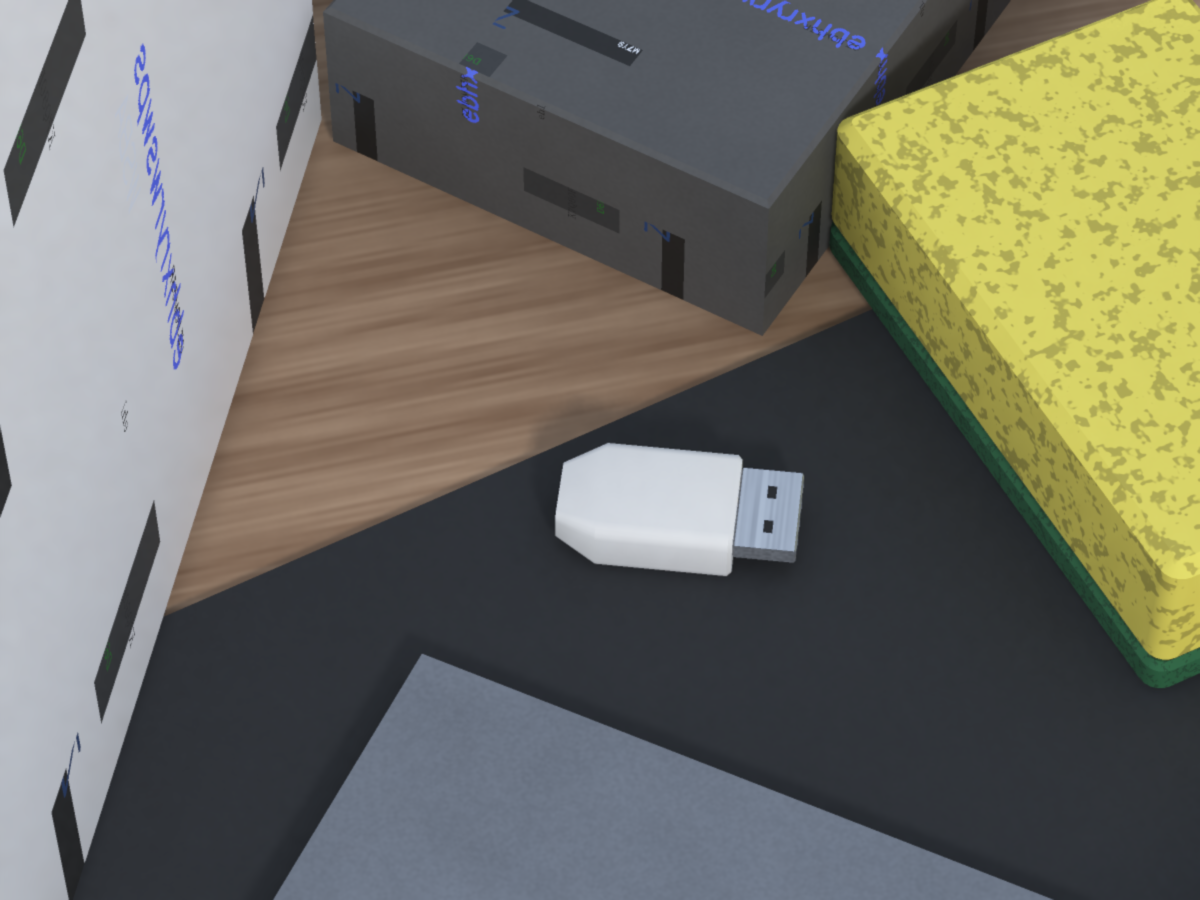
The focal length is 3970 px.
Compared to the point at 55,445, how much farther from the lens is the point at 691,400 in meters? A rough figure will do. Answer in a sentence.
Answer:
The front-to-back separation from the point at 55,445 back to the point at 691,400 is 0.10 m.
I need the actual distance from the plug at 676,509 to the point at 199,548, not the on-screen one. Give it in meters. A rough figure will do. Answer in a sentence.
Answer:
Between the plug at 676,509 and the point at 199,548, the distance is 0.07 m.
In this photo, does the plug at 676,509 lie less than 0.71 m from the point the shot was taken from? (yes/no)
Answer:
yes
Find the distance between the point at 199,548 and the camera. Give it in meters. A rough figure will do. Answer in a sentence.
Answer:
The point at 199,548 appears at a camera distance of 0.57 m.
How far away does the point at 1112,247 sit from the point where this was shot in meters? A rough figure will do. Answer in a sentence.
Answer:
The depth at the point at 1112,247 is 0.57 m.
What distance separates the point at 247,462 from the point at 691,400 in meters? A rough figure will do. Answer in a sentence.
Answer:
From the point at 247,462 to the point at 691,400 it is 0.07 m.
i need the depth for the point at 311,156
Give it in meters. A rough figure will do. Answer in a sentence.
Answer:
The point at 311,156 lies at roughly 0.62 m from the camera.
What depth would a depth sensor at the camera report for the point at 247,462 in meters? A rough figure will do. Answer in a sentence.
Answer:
The estimated depth of the point at 247,462 from the camera is 0.58 m.
